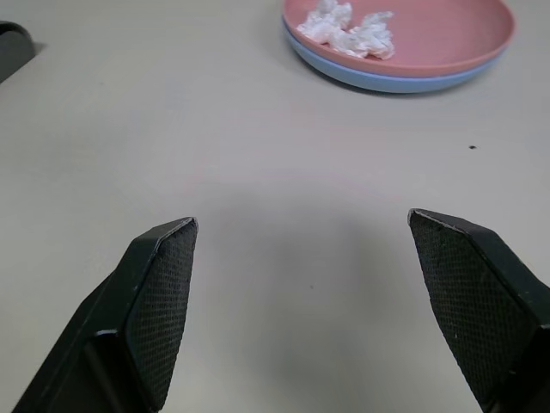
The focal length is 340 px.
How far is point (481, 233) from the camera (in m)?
0.074
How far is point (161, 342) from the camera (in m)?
0.070
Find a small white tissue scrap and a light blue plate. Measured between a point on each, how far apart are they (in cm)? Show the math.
Small white tissue scrap: at (325, 26), depth ≈ 29.0 cm
Light blue plate: at (362, 79), depth ≈ 26.7 cm
Difference in the image plane ≈ 6.1 cm
Depth difference = 29.0 − 26.7 = 2.3 cm
Distance = √(difference in the image plane² + depth difference²) = √(6.1² + 2.3²) = 6.5 cm
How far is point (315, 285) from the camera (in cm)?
16.6
